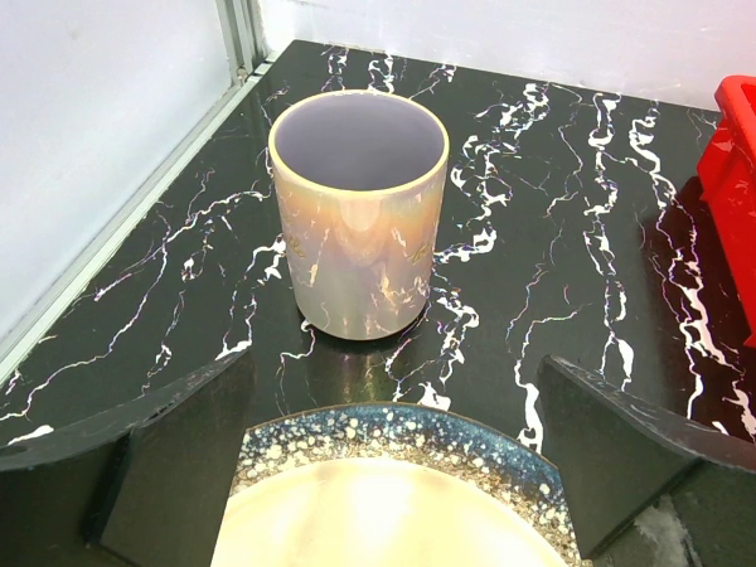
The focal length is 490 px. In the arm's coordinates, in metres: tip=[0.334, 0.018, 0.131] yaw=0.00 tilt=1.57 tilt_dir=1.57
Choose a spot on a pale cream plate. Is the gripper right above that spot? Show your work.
Pale cream plate: at (357, 532)
Where the gripper would land: (387, 497)
Offset right in the picture ~ -0.014 m
Offset up in the picture ~ -0.016 m
Picture right, in the arm's axes = (cos(yaw), sin(yaw)) = (cos(0.00), sin(0.00)) = (1.000, 0.000)
Picture up, in the arm's axes = (-sin(yaw), cos(yaw)) = (0.000, 1.000)
Move = offset right * picture right + offset up * picture up = -0.014 * (1.000, 0.000) + (-0.016) * (0.000, 1.000) = (-0.014, -0.016) m
Target = tip + move = (0.334, 0.018) + (-0.014, -0.016) = (0.320, 0.002) m
Distance to move = sqrt((-0.014)**2 + (-0.016)**2) = 0.021 m
Lined up (within 0.02 m)? 0.021 >= 0.02, so no
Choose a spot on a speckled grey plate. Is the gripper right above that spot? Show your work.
Speckled grey plate: at (421, 435)
Where the gripper would land: (387, 497)
Offset right in the picture ~ 0.016 m
Offset up in the picture ~ 0.029 m
Picture right, in the arm's axes = (cos(yaw), sin(yaw)) = (cos(0.00), sin(0.00)) = (1.000, 0.000)
Picture up, in the arm's axes = (-sin(yaw), cos(yaw)) = (0.000, 1.000)
Move = offset right * picture right + offset up * picture up = 0.016 * (1.000, 0.000) + 0.029 * (0.000, 1.000) = (0.016, 0.029) m
Target = tip + move = (0.334, 0.018) + (0.016, 0.029) = (0.350, 0.047) m
Distance to move = sqrt(0.016**2 + 0.029**2) = 0.033 m
Lined up (within 0.02 m)? 0.033 >= 0.02, so no
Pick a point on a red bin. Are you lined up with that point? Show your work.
Red bin: at (751, 169)
Where the gripper would land: (387, 497)
Offset right in the picture ~ 0.235 m
Offset up in the picture ~ 0.198 m
Picture right, in the arm's axes = (cos(yaw), sin(yaw)) = (cos(0.00), sin(0.00)) = (1.000, 0.000)
Picture up, in the arm's axes = (-sin(yaw), cos(yaw)) = (0.000, 1.000)
Move = offset right * picture right + offset up * picture up = 0.235 * (1.000, 0.000) + 0.198 * (0.000, 1.000) = (0.235, 0.198) m
Target = tip + move = (0.334, 0.018) + (0.235, 0.198) = (0.569, 0.216) m
Distance to move = sqrt(0.235**2 + 0.198**2) = 0.307 m
Lined up (within 0.02 m)? 0.307 >= 0.02, so no
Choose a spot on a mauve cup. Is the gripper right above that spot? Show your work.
Mauve cup: at (359, 156)
Where the gripper would land: (387, 497)
Offset right in the picture ~ -0.023 m
Offset up in the picture ~ 0.163 m
Picture right, in the arm's axes = (cos(yaw), sin(yaw)) = (cos(0.00), sin(0.00)) = (1.000, 0.000)
Picture up, in the arm's axes = (-sin(yaw), cos(yaw)) = (0.000, 1.000)
Move = offset right * picture right + offset up * picture up = -0.023 * (1.000, 0.000) + 0.163 * (0.000, 1.000) = (-0.023, 0.163) m
Target = tip + move = (0.334, 0.018) + (-0.023, 0.163) = (0.311, 0.181) m
Distance to move = sqrt((-0.023)**2 + 0.163**2) = 0.165 m
Lined up (within 0.02 m)? 0.165 >= 0.02, so no
